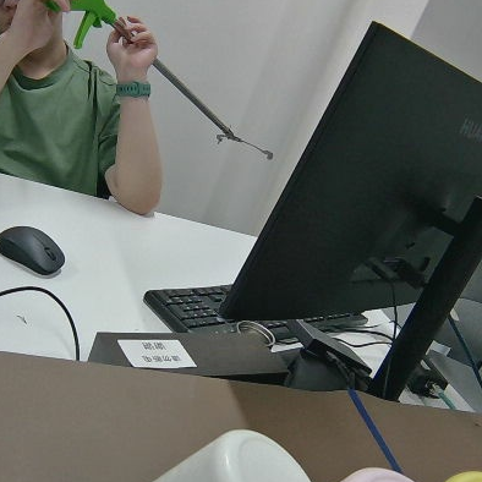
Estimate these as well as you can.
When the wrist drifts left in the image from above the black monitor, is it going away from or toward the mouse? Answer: toward
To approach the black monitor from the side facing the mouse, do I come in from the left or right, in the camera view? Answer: left
